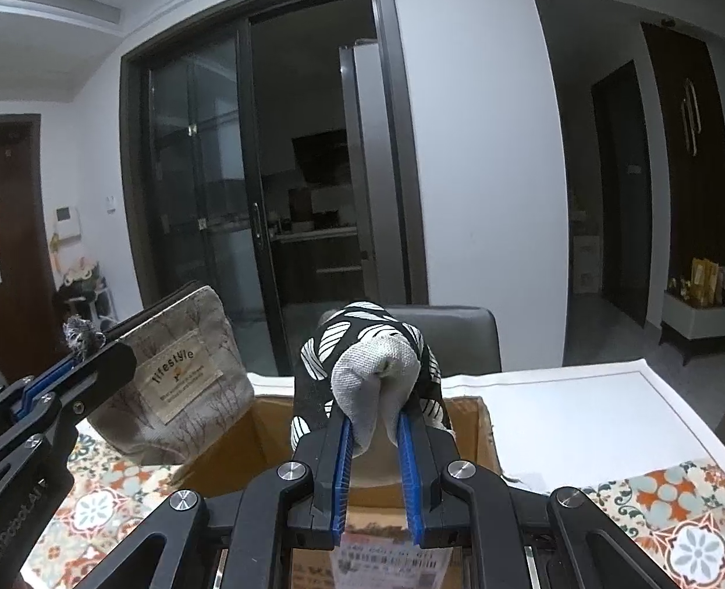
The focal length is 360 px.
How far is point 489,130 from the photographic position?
47.62 inches

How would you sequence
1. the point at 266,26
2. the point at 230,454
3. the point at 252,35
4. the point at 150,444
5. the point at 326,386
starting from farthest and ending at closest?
the point at 266,26 > the point at 252,35 > the point at 230,454 > the point at 150,444 > the point at 326,386

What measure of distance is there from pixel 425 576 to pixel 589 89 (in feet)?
12.760

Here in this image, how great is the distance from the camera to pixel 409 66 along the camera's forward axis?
1206 mm

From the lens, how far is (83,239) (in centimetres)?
180.7

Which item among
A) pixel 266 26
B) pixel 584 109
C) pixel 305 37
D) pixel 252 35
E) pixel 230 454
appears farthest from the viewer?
pixel 584 109

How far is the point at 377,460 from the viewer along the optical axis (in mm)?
125

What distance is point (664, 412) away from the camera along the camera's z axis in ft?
1.249

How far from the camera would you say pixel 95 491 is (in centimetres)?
36.2

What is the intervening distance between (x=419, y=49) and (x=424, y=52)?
0.076ft

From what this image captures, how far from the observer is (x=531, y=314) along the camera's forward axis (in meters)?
1.360

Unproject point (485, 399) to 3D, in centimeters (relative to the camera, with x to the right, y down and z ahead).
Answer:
(19.7, 16.8, 53.6)

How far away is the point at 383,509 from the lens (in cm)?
34.0

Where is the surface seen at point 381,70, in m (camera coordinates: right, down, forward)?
(0.073, -0.955, 1.312)

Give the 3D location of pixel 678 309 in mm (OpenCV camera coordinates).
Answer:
(2003, 73, 1618)

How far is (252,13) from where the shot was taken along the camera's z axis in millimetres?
1323

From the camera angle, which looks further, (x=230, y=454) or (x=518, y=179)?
(x=518, y=179)

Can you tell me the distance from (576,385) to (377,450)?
0.543 m

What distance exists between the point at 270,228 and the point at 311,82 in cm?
160.4

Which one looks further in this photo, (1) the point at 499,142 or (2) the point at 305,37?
(2) the point at 305,37

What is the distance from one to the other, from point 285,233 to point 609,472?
359.4 cm

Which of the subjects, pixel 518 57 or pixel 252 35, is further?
pixel 252 35

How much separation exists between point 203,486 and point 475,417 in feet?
0.792
